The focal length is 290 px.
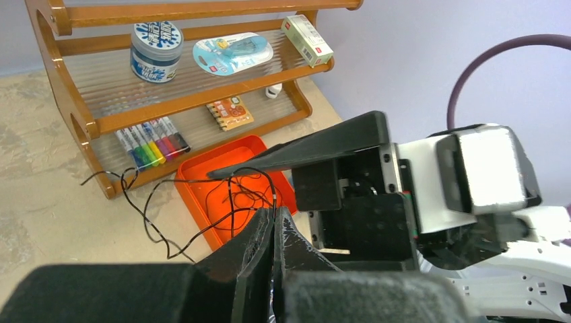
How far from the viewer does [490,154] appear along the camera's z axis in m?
0.141

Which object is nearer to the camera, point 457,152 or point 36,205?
point 457,152

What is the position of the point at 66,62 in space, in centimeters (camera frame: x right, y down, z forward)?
(-30.0, -13.6, 38.5)

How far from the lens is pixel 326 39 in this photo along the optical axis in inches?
31.96

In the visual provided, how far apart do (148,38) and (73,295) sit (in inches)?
16.53

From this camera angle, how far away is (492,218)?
0.147 m

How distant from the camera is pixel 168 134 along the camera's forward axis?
1.756ft

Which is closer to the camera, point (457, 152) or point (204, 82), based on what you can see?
point (457, 152)

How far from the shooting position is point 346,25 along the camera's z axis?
755 mm

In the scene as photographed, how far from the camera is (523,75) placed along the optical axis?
560 millimetres

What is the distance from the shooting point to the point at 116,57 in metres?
0.418

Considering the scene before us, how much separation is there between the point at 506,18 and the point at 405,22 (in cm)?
19.3

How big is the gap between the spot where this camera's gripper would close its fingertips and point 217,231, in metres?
0.421

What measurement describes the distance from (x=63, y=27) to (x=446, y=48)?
2.203 ft

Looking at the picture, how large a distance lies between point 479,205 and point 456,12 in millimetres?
611

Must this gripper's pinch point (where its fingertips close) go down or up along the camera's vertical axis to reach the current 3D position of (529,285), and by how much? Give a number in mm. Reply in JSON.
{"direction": "down", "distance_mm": 143}

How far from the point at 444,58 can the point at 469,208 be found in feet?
1.998

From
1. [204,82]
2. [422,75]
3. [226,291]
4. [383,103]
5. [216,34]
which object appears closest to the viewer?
[226,291]

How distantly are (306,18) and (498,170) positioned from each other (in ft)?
1.952

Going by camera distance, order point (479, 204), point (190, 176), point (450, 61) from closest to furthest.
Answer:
1. point (479, 204)
2. point (190, 176)
3. point (450, 61)

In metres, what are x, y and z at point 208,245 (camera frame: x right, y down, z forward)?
(-0.147, 0.147, 0.522)

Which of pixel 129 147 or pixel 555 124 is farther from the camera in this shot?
pixel 555 124

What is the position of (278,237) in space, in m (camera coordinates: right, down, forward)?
(-0.004, 0.025, 0.098)

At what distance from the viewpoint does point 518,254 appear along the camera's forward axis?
0.295 metres

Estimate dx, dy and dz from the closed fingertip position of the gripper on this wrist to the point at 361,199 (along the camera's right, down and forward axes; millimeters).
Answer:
(56, -1, 45)

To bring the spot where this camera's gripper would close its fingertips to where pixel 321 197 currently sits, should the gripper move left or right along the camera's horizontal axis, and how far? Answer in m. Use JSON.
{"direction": "right", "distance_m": 0.031}

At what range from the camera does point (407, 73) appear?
2.305 ft
